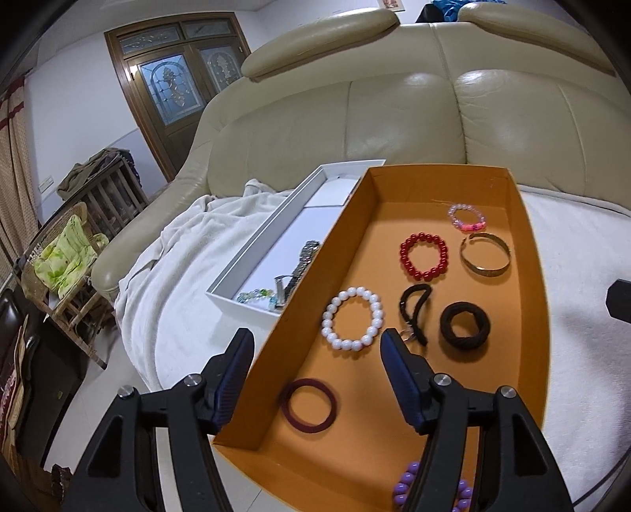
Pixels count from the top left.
the depth at the white tray seen at (x=252, y=256)? Measure in cm.
=> It's roughly 33.1 cm from the lens.
the depth at the door seen at (x=173, y=86)? Measure in cm.
=> It's roughly 192.7 cm from the lens.
the depth at the beige leather sofa seen at (x=394, y=110)? Measure in cm.
=> It's roughly 38.7 cm from the lens.
the depth at the orange box seen at (x=355, y=465)? Measure in cm.
=> It's roughly 13.5 cm from the lens.
